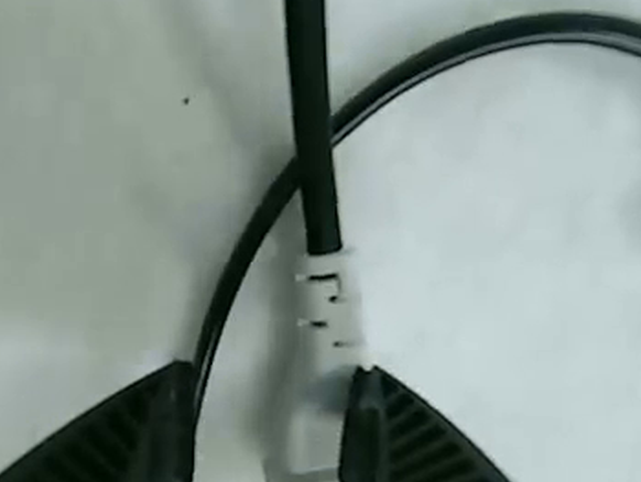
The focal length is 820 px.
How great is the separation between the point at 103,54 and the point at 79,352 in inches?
1.79

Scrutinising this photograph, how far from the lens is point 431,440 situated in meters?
0.11

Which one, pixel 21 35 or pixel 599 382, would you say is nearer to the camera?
pixel 21 35

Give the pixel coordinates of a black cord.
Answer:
(249, 246)

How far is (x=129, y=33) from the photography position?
4.51 inches

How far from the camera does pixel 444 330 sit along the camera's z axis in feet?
0.43

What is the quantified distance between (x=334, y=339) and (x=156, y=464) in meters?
0.03

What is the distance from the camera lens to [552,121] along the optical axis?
0.13 meters

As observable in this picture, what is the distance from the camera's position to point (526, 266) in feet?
0.43

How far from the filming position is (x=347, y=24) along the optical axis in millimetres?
118

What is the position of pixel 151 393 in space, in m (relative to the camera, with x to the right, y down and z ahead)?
(-0.025, 0.022, 0.119)

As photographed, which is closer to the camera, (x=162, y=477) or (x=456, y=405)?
(x=162, y=477)

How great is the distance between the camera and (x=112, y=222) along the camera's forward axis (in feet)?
0.40

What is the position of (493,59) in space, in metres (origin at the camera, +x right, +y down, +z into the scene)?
(0.024, -0.026, 0.122)

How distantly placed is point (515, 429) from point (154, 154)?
7.4 centimetres

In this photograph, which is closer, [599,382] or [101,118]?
[101,118]

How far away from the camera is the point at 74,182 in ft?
0.39
